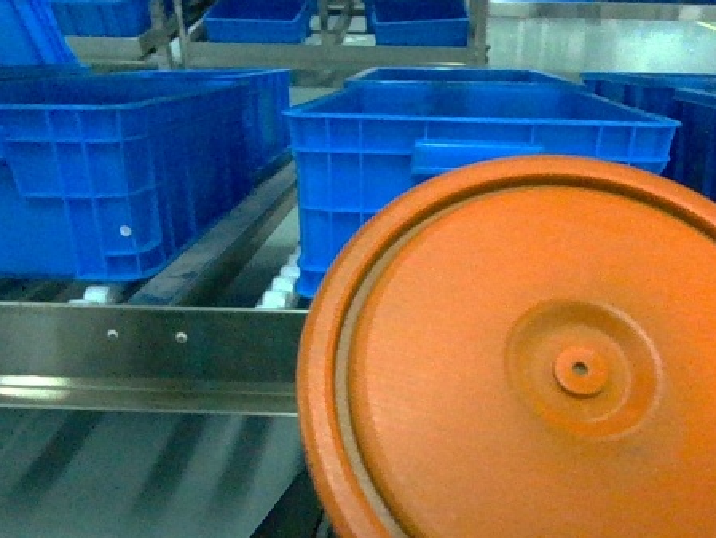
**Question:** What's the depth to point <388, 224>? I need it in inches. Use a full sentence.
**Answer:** From where the picture was taken, point <388, 224> is about 2.7in away.

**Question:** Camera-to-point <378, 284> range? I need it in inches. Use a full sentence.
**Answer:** Seen from the camera, point <378, 284> lies at a depth of 2.6in.

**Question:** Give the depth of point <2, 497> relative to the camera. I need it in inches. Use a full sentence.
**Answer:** The image puts point <2, 497> at a depth of 33.2in.

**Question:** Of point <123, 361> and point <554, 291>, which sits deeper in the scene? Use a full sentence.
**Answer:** Of point <123, 361> and point <554, 291>, the one farther from the camera is point <123, 361>.

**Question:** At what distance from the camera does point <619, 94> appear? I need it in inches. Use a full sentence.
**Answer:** The estimated depth of point <619, 94> from the camera is 41.7in.

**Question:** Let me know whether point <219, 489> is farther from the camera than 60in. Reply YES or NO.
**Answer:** NO

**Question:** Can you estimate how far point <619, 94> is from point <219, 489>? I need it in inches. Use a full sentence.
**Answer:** Measured point to point, point <219, 489> and point <619, 94> are 34.6in apart.

